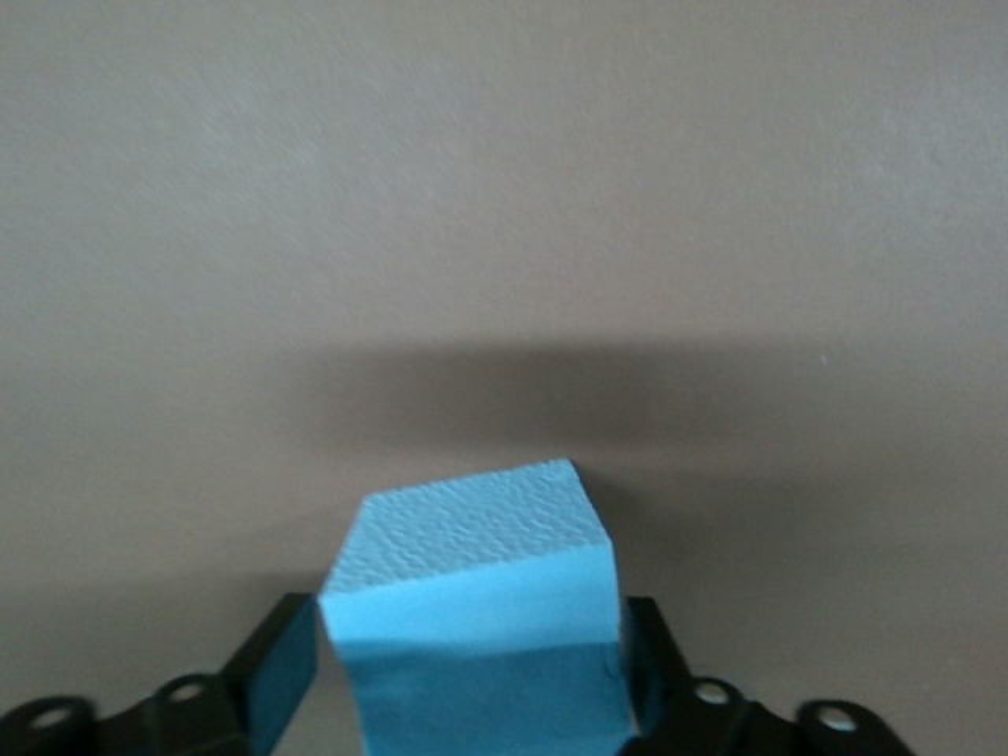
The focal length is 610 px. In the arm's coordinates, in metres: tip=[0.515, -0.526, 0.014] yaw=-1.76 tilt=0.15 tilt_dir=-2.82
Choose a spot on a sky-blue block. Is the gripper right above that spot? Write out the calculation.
Sky-blue block: pixel (470, 594)
Spot straight below the gripper: (470, 615)
Offset right in the image ~ 0.000 m
Offset up in the image ~ 0.025 m
Image right, in the arm's axes = (cos(yaw), sin(yaw)) = (cos(-1.76), sin(-1.76)) = (-0.188, -0.982)
Image up, in the arm's axes = (-sin(yaw), cos(yaw)) = (0.982, -0.188)
Move = offset right * image right + offset up * image up = 0.000 * (-0.188, -0.982) + 0.025 * (0.982, -0.188) = (0.025, -0.005) m
Target = tip + move = (0.515, -0.526) + (0.025, -0.005) = (0.540, -0.531) m
Length of the move = sqrt(0.025**2 + (-0.005)**2) = 0.025 m
Lined up (within 0.02 m)? 0.025 >= 0.02, so no
